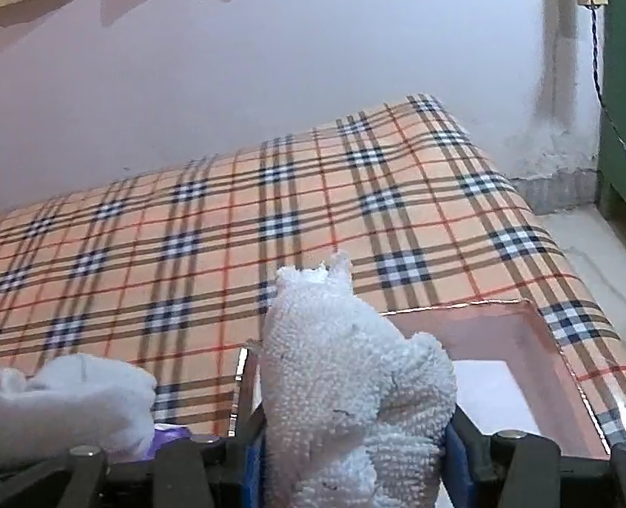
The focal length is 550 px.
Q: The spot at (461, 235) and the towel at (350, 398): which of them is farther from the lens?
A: the spot at (461, 235)
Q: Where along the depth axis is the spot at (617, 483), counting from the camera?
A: 7.2 cm
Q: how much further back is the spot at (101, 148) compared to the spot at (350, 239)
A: 59.9 cm
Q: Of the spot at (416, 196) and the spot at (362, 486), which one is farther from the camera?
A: the spot at (416, 196)
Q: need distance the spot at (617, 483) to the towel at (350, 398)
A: 5.2 cm
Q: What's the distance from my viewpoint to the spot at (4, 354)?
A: 42.3 cm
